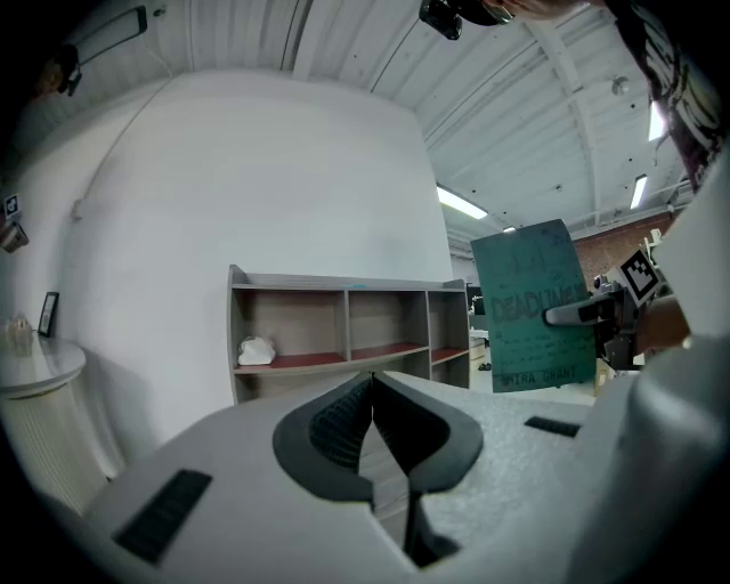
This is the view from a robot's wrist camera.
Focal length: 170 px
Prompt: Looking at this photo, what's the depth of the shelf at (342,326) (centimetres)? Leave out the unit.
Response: 50.3

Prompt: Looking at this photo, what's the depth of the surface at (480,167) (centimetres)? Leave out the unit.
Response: 168.8

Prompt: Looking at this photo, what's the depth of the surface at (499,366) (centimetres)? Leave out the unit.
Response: 21.4

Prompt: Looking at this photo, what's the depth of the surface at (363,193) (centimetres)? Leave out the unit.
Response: 71.1

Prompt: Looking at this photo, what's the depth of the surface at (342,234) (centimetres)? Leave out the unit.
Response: 64.4

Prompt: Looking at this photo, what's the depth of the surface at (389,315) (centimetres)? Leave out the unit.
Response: 69.2

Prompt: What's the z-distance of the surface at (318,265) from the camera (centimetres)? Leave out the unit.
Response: 59.0

